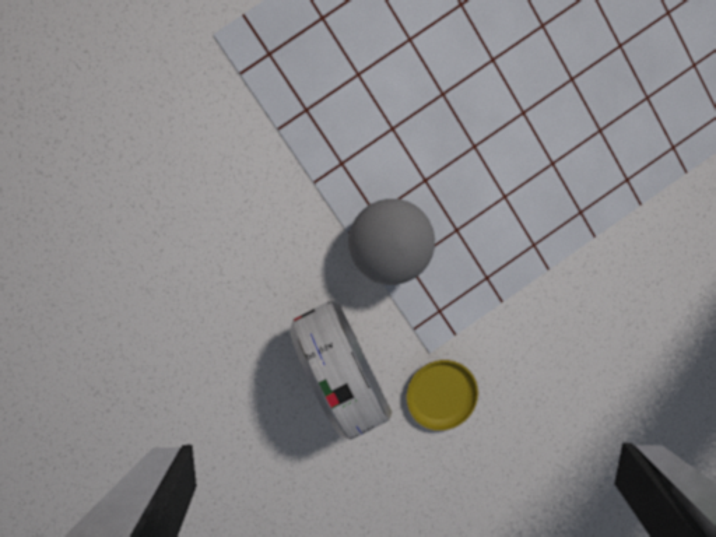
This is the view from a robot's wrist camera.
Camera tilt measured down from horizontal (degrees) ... 79
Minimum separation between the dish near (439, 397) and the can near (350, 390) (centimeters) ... 2.7
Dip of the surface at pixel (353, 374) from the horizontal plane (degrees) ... 11
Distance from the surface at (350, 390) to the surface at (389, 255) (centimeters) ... 8.3
